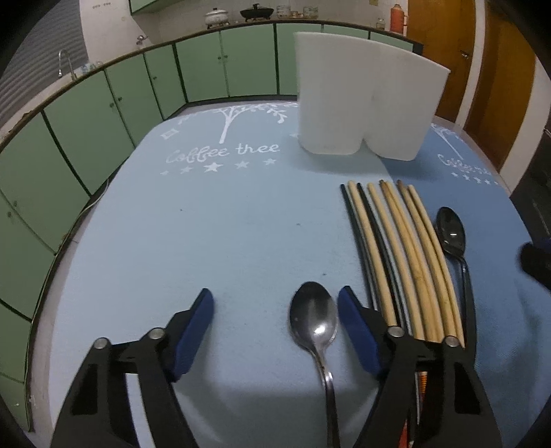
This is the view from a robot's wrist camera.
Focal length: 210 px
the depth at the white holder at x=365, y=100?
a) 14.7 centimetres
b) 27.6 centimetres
a)

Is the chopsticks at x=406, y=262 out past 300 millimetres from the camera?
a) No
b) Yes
a)

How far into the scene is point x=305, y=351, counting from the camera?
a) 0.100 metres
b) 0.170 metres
a)

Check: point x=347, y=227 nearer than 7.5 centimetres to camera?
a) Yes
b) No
b)

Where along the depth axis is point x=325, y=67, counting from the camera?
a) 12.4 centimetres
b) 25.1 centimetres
a)

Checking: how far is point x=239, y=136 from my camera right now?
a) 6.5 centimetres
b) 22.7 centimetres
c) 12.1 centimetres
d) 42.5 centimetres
b)

